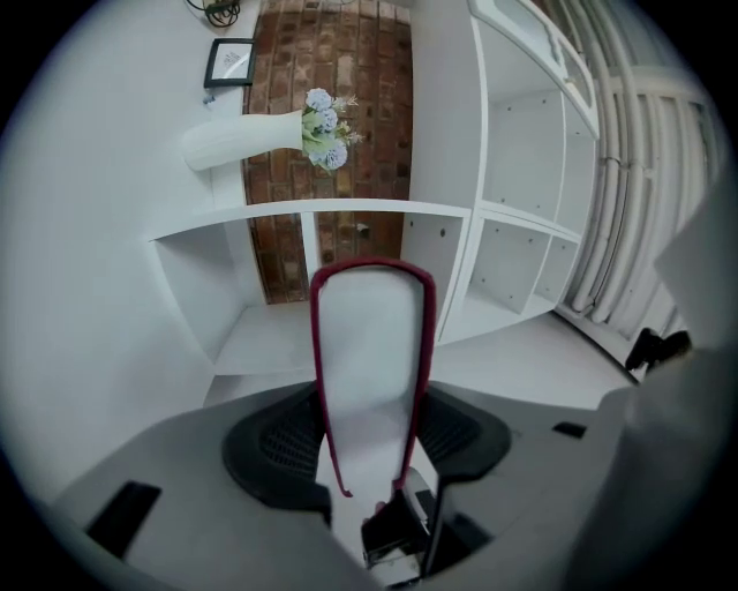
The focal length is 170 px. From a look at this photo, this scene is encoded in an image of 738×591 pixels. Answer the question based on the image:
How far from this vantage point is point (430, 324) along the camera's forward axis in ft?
0.239

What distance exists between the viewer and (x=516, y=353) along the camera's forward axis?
74.1 centimetres

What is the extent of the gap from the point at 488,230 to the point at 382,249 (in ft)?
1.273

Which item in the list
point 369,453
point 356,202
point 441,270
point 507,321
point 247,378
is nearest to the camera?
point 369,453

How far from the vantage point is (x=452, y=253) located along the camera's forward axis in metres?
0.286

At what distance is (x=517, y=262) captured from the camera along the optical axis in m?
0.440

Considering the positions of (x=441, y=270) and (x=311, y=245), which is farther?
(x=441, y=270)

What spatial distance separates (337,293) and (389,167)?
1.755 ft

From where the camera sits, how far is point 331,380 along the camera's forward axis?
2.85 inches

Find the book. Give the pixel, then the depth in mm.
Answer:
[371, 348], 71 mm

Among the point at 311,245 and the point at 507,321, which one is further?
the point at 507,321

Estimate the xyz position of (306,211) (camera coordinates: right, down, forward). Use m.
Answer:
(-0.076, -0.100, 0.194)

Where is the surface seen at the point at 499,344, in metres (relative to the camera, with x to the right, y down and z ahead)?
(0.721, 0.278, 0.808)

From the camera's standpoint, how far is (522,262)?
1.379ft

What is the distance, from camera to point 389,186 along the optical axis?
0.472 m

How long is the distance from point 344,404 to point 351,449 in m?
0.036

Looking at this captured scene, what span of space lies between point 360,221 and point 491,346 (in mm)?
892

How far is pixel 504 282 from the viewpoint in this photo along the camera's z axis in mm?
495
